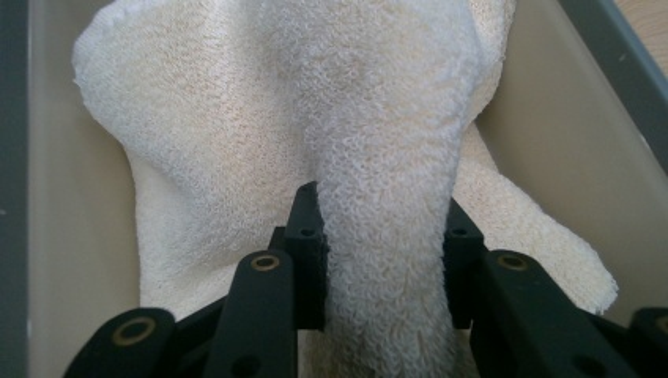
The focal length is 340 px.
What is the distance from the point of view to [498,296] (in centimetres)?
6.3

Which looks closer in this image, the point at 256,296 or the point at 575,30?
the point at 256,296

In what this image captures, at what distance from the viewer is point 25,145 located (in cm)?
10.1

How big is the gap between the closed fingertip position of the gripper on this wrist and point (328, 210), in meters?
0.032

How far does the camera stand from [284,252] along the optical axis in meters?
0.075

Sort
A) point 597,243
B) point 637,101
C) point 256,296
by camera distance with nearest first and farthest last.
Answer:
point 256,296 < point 637,101 < point 597,243

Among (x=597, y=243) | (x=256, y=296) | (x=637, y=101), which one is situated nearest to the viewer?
(x=256, y=296)

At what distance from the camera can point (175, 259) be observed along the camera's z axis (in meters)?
0.125

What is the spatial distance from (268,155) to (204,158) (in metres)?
0.021

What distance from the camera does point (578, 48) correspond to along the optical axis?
120mm

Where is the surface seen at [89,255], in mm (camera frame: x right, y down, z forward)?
(-82, 23, 114)

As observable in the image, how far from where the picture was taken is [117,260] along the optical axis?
12.7 cm

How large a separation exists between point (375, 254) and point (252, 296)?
2.9 cm

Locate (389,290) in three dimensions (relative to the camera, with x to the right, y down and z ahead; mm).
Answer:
(13, 22, 75)

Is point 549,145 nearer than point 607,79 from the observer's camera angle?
No

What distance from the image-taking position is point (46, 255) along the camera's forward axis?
98 mm

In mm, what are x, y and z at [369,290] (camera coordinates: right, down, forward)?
(8, 23, 75)

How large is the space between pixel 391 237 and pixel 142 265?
101 millimetres

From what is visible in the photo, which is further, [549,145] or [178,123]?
[549,145]

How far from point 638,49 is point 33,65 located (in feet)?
0.643

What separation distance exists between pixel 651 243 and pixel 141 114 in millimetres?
170

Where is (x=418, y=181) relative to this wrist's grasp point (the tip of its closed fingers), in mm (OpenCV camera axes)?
(9, -8, -34)

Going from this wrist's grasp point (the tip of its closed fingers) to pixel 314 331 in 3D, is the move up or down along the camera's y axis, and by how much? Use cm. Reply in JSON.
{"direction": "down", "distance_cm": 2.7}

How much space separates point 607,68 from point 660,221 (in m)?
0.052

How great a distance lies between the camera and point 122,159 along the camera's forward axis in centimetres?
14.0

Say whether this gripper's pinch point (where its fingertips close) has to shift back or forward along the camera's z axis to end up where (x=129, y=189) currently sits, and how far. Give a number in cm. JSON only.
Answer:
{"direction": "forward", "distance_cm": 2.6}

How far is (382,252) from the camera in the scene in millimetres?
76
